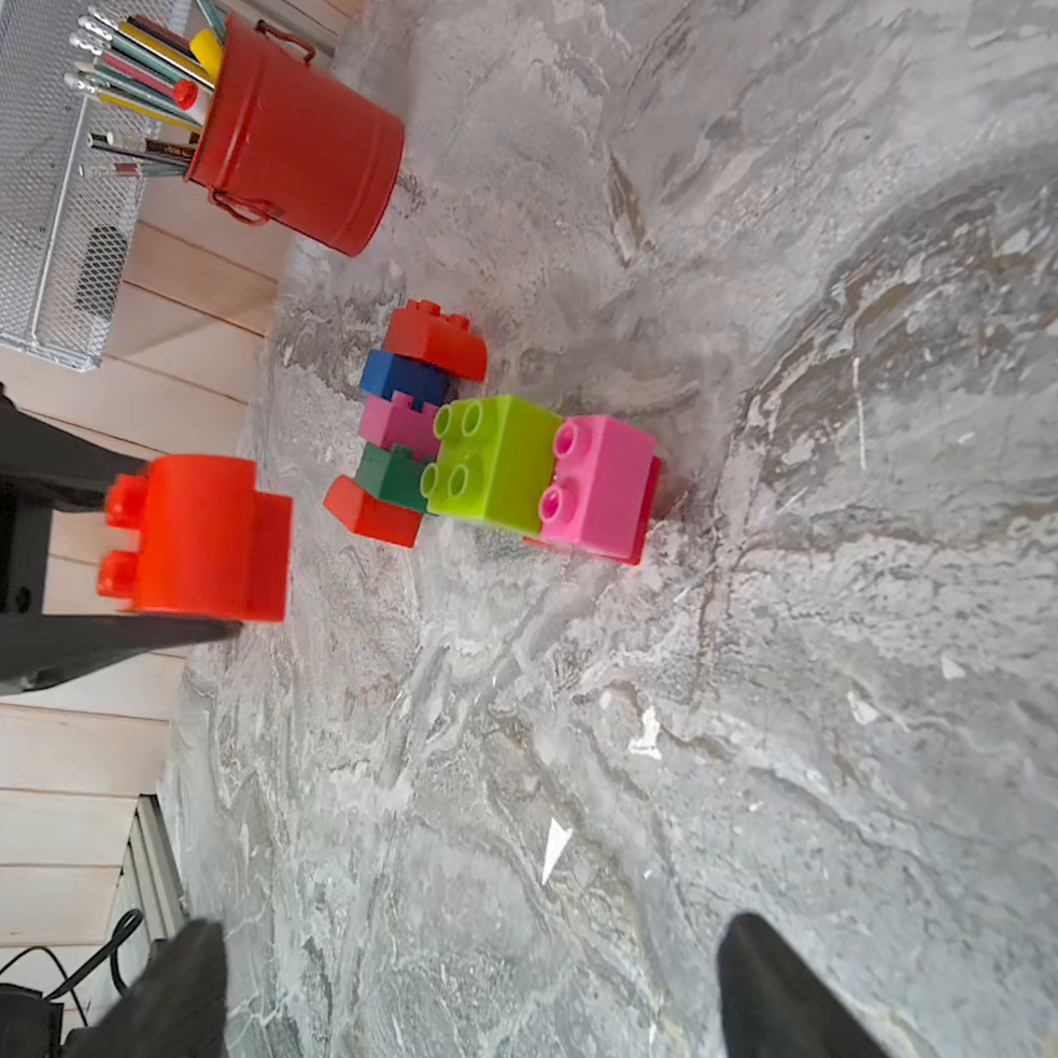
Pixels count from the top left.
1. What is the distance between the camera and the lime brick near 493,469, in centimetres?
19 centimetres
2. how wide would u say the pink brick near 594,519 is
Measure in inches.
1 inch
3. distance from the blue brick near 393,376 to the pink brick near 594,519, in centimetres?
17 centimetres
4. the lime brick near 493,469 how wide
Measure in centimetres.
3 centimetres
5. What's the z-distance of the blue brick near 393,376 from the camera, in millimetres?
331 millimetres
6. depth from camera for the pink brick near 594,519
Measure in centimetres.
19 centimetres
